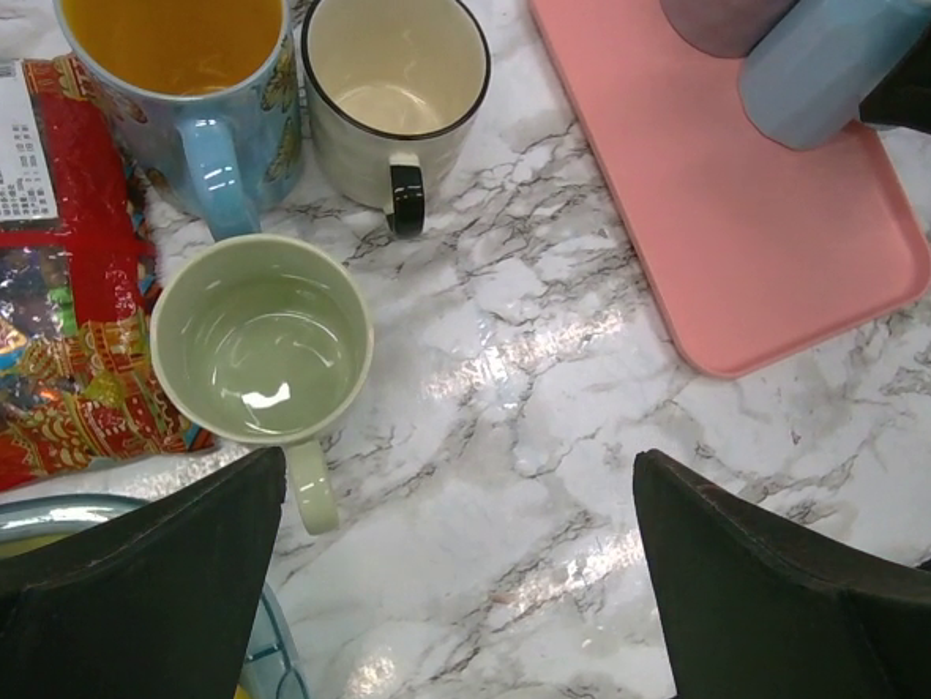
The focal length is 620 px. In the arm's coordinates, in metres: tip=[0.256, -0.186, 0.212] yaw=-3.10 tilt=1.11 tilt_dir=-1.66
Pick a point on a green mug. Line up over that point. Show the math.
Green mug: at (261, 327)
Spot straight below the gripper: (387, 496)
Gap right in the image ≈ -0.070 m
Gap up in the image ≈ 0.089 m
Image right, in the arm's axes = (cos(yaw), sin(yaw)) = (cos(-3.10), sin(-3.10)) = (-0.999, -0.042)
Image up, in the arm's axes = (-sin(yaw), cos(yaw)) = (0.042, -0.999)
Move = gap right × image right + gap up × image up = -0.070 × (-0.999, -0.042) + 0.089 × (0.042, -0.999) = (0.074, -0.086) m
Goal = tip + move = (0.256, -0.186) + (0.074, -0.086) = (0.330, -0.272) m
Length of the move = √(0.074² + (-0.086)²) = 0.113 m
Already lined up (within 0.02 m)? 0.113 ≥ 0.02, so no
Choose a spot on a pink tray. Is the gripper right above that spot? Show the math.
Pink tray: at (775, 248)
Spot straight below the gripper: (387, 496)
Gap right in the image ≈ 0.257 m
Gap up in the image ≈ 0.167 m
Image right, in the arm's axes = (cos(yaw), sin(yaw)) = (cos(-3.10), sin(-3.10)) = (-0.999, -0.042)
Image up, in the arm's axes = (-sin(yaw), cos(yaw)) = (0.042, -0.999)
Move = gap right × image right + gap up × image up = 0.257 × (-0.999, -0.042) + 0.167 × (0.042, -0.999) = (-0.250, -0.178) m
Goal = tip + move = (0.256, -0.186) + (-0.250, -0.178) = (0.006, -0.364) m
Length of the move = √((-0.250)² + (-0.178)²) = 0.307 m
Lined up (within 0.02 m)? 0.307 ≥ 0.02, so no
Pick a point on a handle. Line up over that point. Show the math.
Handle: at (229, 212)
Spot straight below the gripper: (387, 496)
Gap right in the image ≈ -0.076 m
Gap up in the image ≈ 0.109 m
Image right, in the arm's axes = (cos(yaw), sin(yaw)) = (cos(-3.10), sin(-3.10)) = (-0.999, -0.042)
Image up, in the arm's axes = (-sin(yaw), cos(yaw)) = (0.042, -0.999)
Move = gap right × image right + gap up × image up = -0.076 × (-0.999, -0.042) + 0.109 × (0.042, -0.999) = (0.081, -0.106) m
Goal = tip + move = (0.256, -0.186) + (0.081, -0.106) = (0.337, -0.292) m
Length of the move = √(0.081² + (-0.106)²) = 0.133 m
Already lined up (within 0.02 m)? 0.133 ≥ 0.02, so no
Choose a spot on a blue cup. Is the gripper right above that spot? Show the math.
Blue cup: at (218, 153)
Spot straight below the gripper: (387, 496)
Gap right in the image ≈ -0.080 m
Gap up in the image ≈ 0.129 m
Image right, in the arm's axes = (cos(yaw), sin(yaw)) = (cos(-3.10), sin(-3.10)) = (-0.999, -0.042)
Image up, in the arm's axes = (-sin(yaw), cos(yaw)) = (0.042, -0.999)
Move = gap right × image right + gap up × image up = -0.080 × (-0.999, -0.042) + 0.129 × (0.042, -0.999) = (0.085, -0.126) m
Goal = tip + move = (0.256, -0.186) + (0.085, -0.126) = (0.341, -0.312) m
Length of the move = √(0.085² + (-0.126)²) = 0.152 m
Lined up (within 0.02 m)? 0.152 ≥ 0.02, so no
